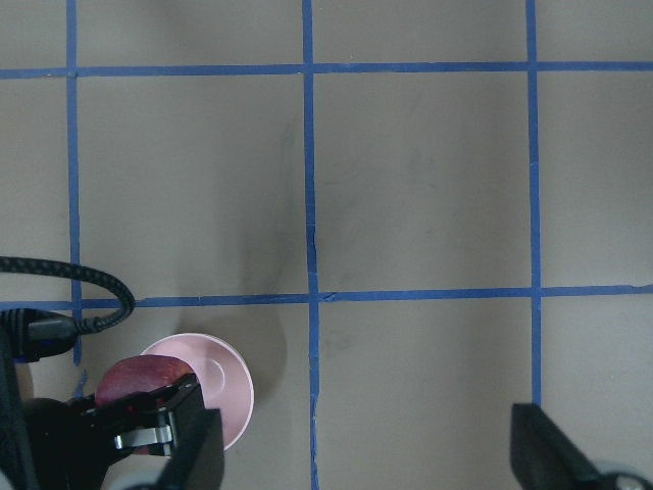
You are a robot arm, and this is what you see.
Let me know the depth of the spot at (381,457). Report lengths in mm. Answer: The spot at (381,457) sits 498 mm from the camera.
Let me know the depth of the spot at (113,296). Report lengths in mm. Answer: The spot at (113,296) sits 488 mm from the camera.
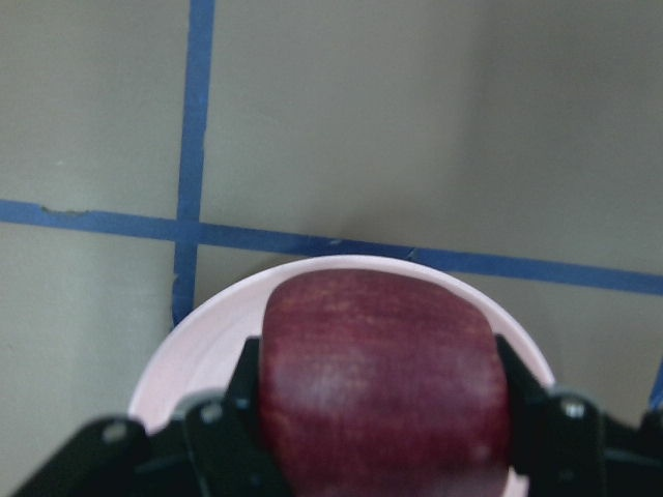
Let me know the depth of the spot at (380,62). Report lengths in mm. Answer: The spot at (380,62) sits 200 mm from the camera.
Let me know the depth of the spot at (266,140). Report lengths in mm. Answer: The spot at (266,140) sits 205 mm from the camera.
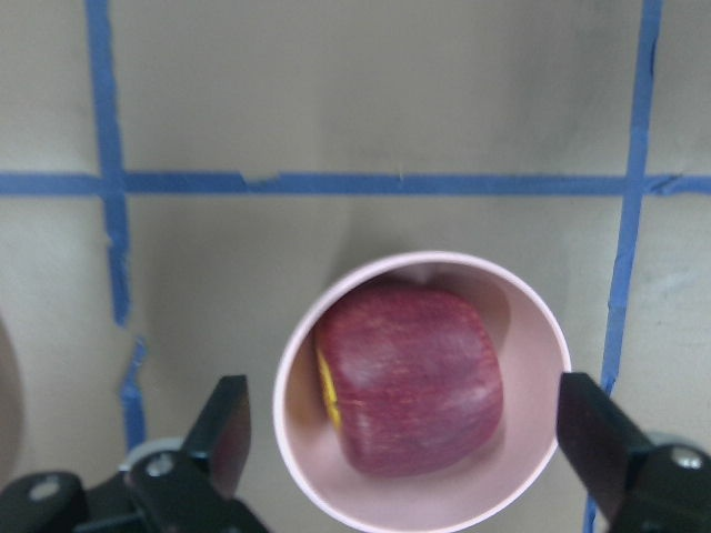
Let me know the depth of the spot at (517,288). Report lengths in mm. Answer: The spot at (517,288) sits 203 mm from the camera.
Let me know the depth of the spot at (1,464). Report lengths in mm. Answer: The spot at (1,464) sits 239 mm from the camera.
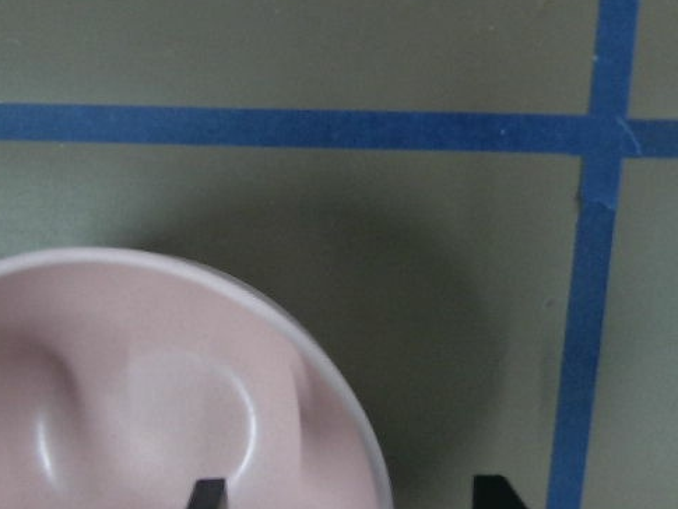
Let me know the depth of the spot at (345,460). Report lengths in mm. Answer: The spot at (345,460) sits 154 mm from the camera.
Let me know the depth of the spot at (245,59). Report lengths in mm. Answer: The spot at (245,59) sits 173 mm from the camera.
